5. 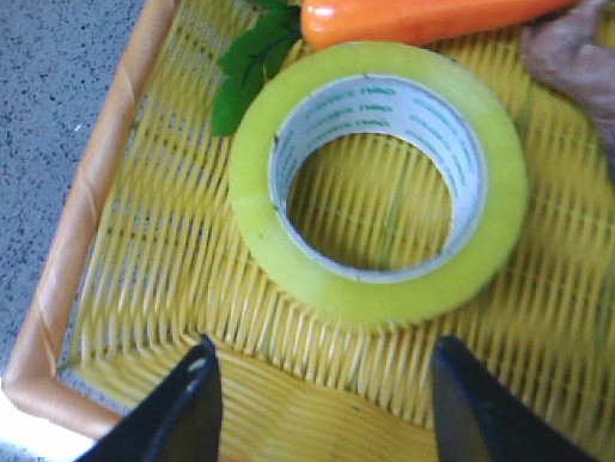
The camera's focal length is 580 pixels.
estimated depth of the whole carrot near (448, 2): 25.7 centimetres.
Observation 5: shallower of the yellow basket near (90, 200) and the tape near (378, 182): The yellow basket.
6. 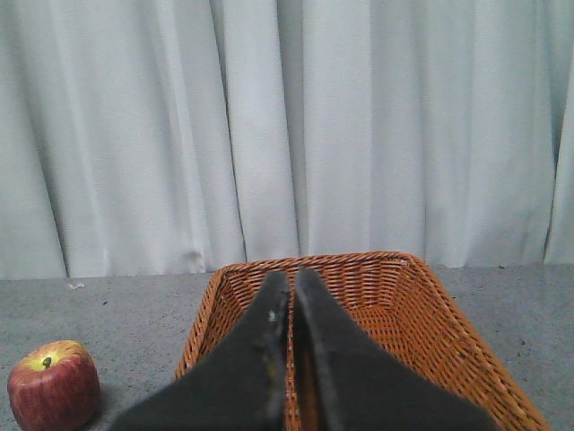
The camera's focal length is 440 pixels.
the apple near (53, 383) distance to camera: 35.1 centimetres.
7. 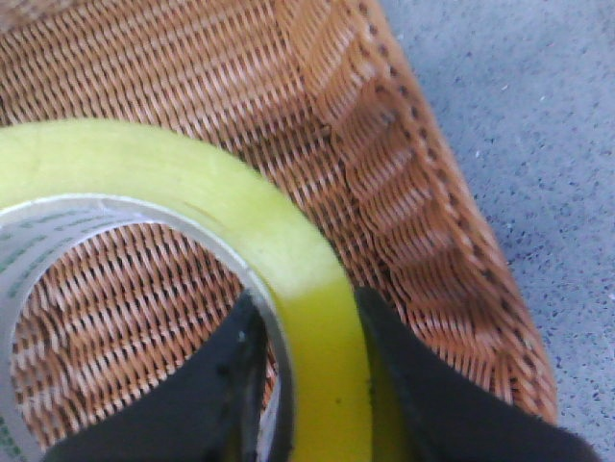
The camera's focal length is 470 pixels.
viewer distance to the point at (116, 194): 9.2 centimetres.
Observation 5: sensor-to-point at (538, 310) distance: 25.3 centimetres.
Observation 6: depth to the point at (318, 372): 7.0 centimetres.
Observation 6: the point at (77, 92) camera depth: 60.3 centimetres.
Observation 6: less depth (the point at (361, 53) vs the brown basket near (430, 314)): The brown basket near (430, 314).
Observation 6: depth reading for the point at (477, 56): 55.8 centimetres.
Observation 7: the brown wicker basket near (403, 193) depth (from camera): 22.2 centimetres.
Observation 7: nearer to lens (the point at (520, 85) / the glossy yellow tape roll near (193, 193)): The glossy yellow tape roll near (193, 193).
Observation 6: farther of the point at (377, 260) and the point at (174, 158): The point at (174, 158).
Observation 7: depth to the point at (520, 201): 26.4 centimetres.
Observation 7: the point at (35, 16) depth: 28.7 centimetres.
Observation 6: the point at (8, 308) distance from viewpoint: 60.6 centimetres.
